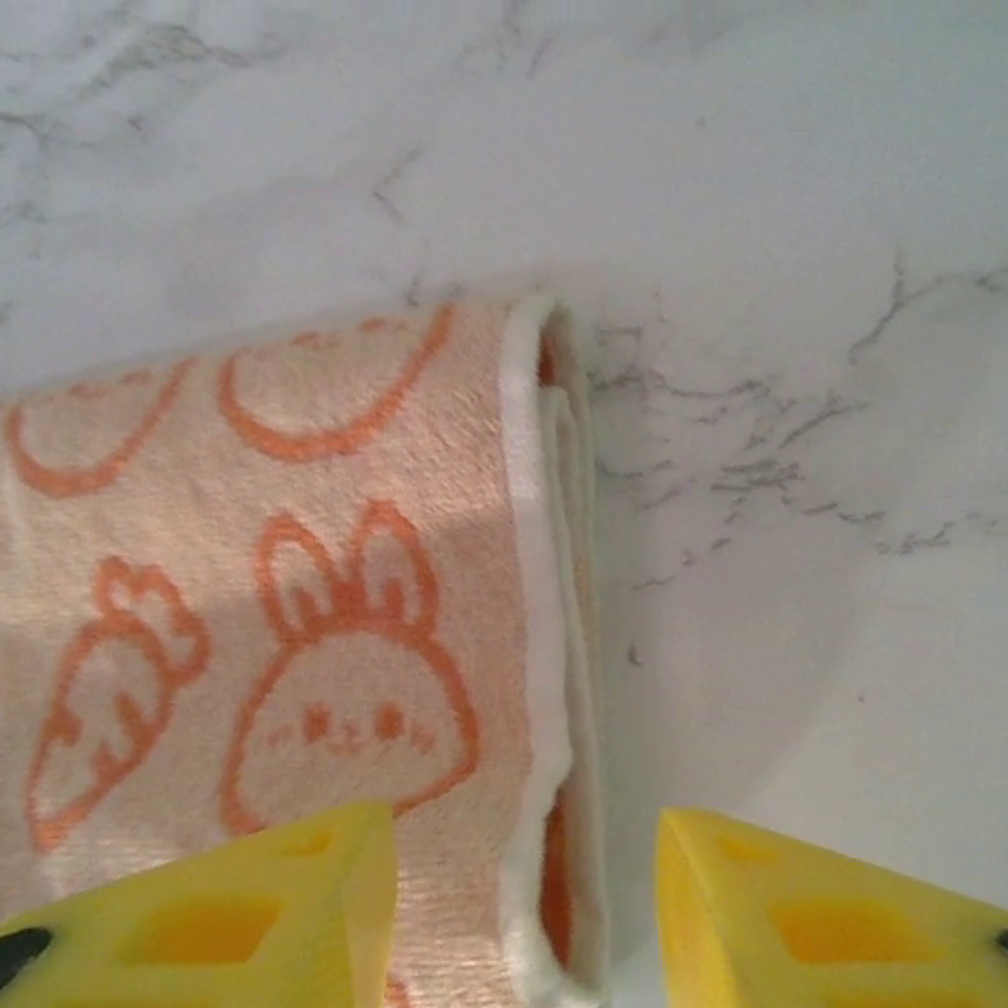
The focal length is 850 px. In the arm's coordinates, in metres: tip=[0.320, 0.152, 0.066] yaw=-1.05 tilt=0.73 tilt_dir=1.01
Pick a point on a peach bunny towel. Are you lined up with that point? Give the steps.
Peach bunny towel: at (202, 646)
Where the gripper would land if lowered straight down: (652, 794)
Gap right in the picture ≈ -0.084 m
Gap up in the picture ≈ 0.025 m
Picture right, in the arm's axes = (cos(yaw), sin(yaw)) = (cos(-1.05), sin(-1.05)) = (0.498, -0.867)
Picture up, in the arm's axes = (-sin(yaw), cos(yaw)) = (0.867, 0.498)
Move = gap right × picture right + gap up × picture up = -0.084 × (0.498, -0.867) + 0.025 × (0.867, 0.498) = (-0.020, 0.085) m
Goal = tip + move = (0.320, 0.152) + (-0.020, 0.085) = (0.300, 0.237) m
Length of the move = √((-0.020)² + 0.085²) = 0.087 m
Lined up (within 0.02 m)? 0.087 ≥ 0.02, so no
